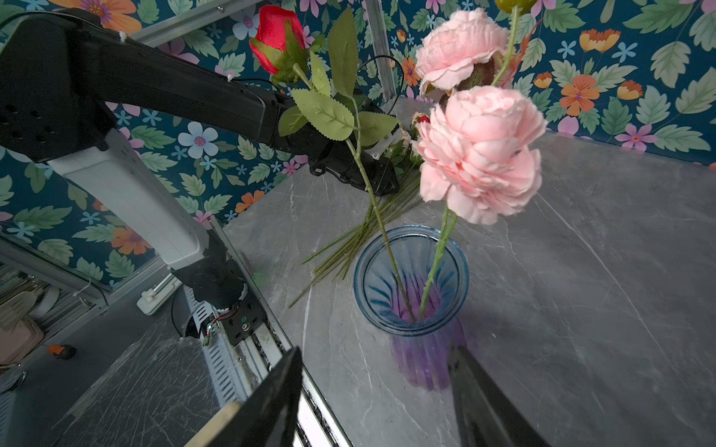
A crop window is centered on the red rose at (274, 16). To re-center it on the thin green stem at (423, 300), which way should it slide, left or right?
right

Flicking between left and right images of a stereo camera here, which would appear to jump more: the heavy pink bloom at (481, 171) or the vase at (418, 336)?
the heavy pink bloom

With y measured upward from the image's bottom edge, which of the vase at (418, 336) or the heavy pink bloom at (481, 171) comes first when sorting by y descending?
the heavy pink bloom

If this image were shown on a transparent display and viewed from its front, is the red rose at (274, 16) to the left or right of the vase at (418, 336)?
left

If the picture loses rows of pixels from its top, does the red rose at (274, 16) outlast the thin green stem at (423, 300)?
no

